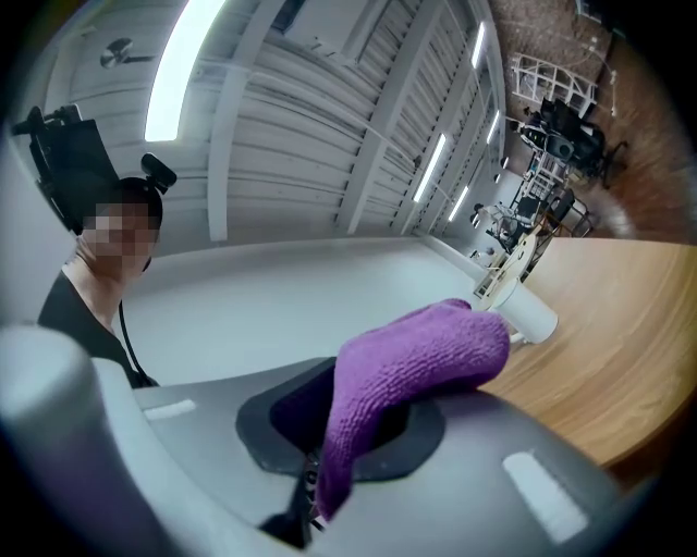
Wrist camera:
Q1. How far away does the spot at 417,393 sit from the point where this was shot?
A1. 6.4cm from the camera.

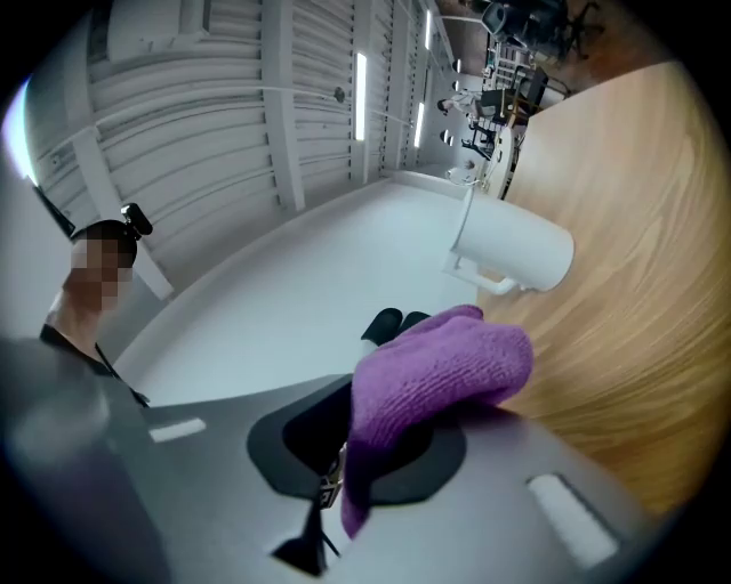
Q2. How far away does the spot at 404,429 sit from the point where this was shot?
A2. 6.2cm from the camera.

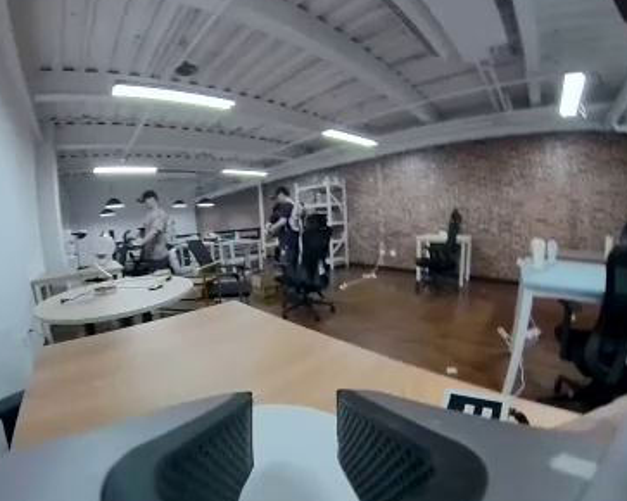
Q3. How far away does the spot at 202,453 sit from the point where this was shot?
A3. 6.3cm from the camera.

